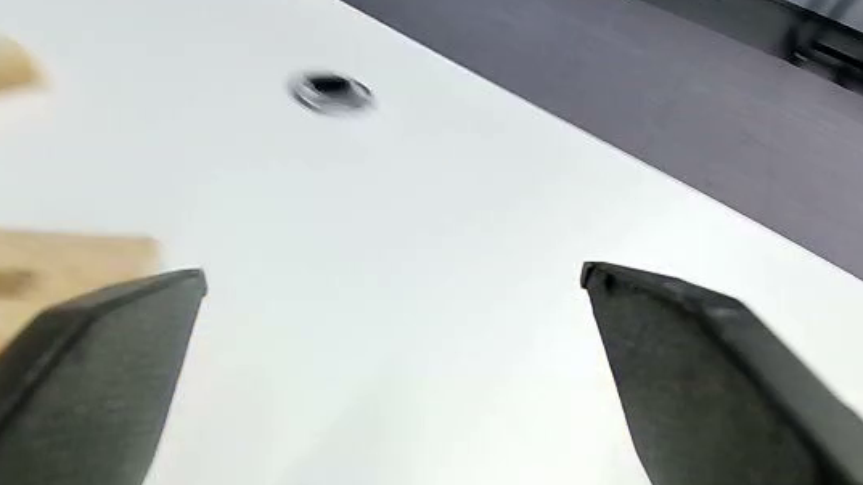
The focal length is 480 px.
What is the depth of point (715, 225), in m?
0.306
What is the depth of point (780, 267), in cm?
28.9
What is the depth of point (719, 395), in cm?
6.1
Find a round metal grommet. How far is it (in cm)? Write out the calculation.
Location: (325, 92)
Opposite edges: (291, 93), (370, 93)
Size in the image = 370 − 291 = 79 px
Actual size ≈ 5.3 cm
Depth = focal length × actual size ÷ size in the image = 480 × 5.3 ÷ 79 = 32.2 cm
